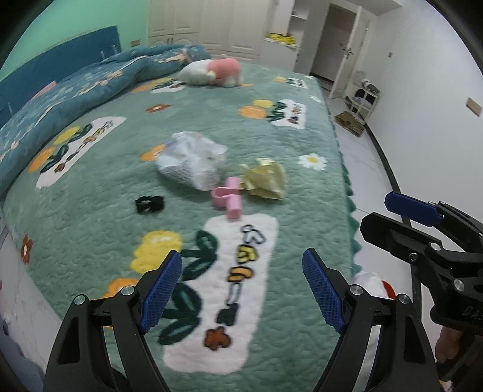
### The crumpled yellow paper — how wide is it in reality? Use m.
0.077

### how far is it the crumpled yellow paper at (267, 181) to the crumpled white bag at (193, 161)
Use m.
0.118

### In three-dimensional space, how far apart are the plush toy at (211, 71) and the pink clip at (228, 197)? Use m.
0.633

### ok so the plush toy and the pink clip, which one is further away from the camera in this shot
plush toy

